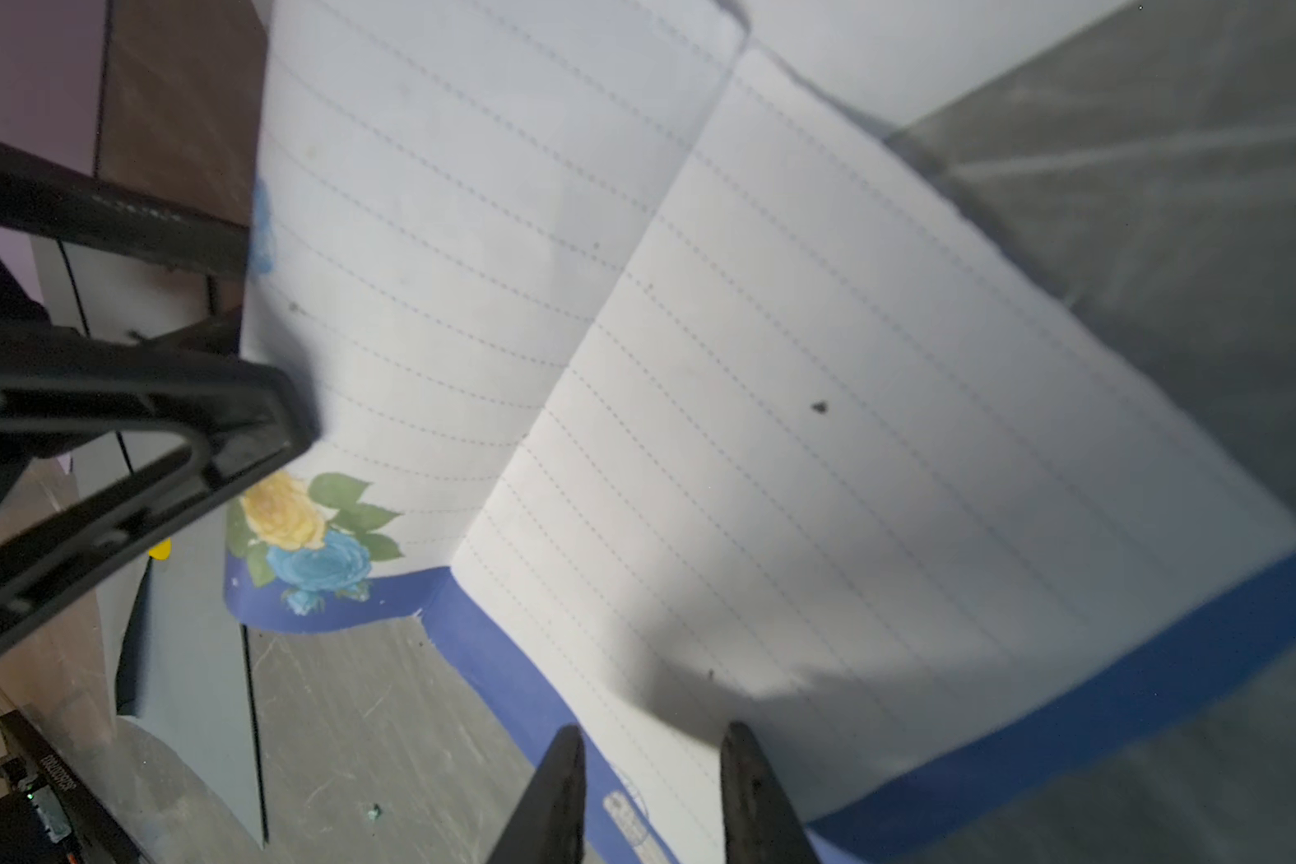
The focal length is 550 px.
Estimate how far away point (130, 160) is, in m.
0.16
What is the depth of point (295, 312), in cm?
8.7
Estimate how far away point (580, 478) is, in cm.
10.1
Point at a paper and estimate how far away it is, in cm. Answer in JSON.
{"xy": [726, 457], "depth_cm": 8.6}
